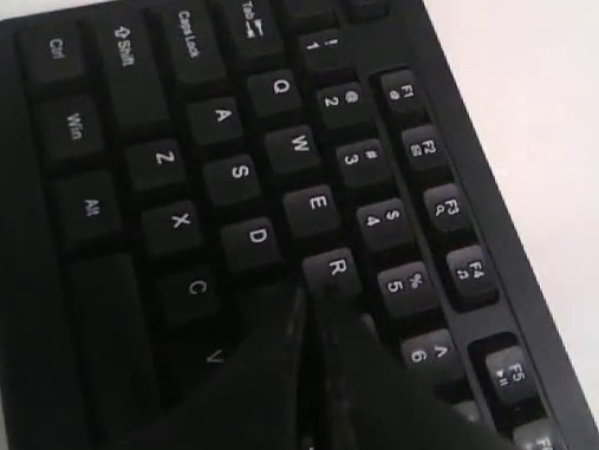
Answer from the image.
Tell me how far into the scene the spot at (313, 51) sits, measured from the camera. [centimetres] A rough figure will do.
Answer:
18 centimetres
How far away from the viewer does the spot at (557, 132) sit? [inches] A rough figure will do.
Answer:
8 inches
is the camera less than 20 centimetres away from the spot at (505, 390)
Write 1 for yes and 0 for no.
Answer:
1
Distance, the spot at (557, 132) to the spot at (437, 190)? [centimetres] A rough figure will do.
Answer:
7 centimetres
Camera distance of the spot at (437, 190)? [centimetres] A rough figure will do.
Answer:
17 centimetres
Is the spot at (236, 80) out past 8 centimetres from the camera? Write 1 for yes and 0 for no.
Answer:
1
